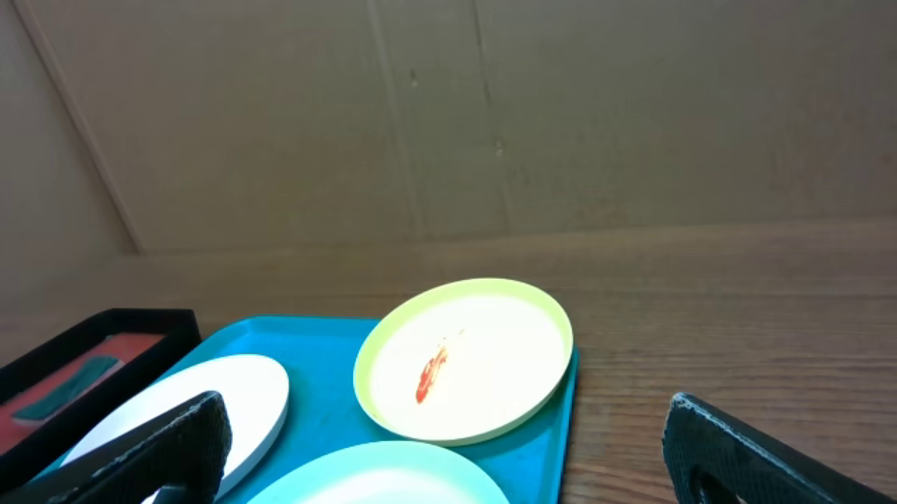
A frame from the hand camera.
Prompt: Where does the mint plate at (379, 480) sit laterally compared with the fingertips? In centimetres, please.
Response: left 4.4

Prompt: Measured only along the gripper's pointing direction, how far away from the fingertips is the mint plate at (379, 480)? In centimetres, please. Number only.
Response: 13.9

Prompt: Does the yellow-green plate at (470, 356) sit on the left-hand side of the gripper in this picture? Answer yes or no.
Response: no

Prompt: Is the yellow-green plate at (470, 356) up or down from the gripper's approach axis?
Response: down

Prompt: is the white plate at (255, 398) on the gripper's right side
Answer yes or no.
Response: no

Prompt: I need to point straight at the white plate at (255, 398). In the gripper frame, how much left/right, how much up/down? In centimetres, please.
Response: left 17.4, down 22.3

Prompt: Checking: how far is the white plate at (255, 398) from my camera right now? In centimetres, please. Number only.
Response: 41.3

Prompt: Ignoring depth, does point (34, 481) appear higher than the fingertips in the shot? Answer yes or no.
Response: no

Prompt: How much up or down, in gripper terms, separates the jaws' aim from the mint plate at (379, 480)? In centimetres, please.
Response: down 19.4

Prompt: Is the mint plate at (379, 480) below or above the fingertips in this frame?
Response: below

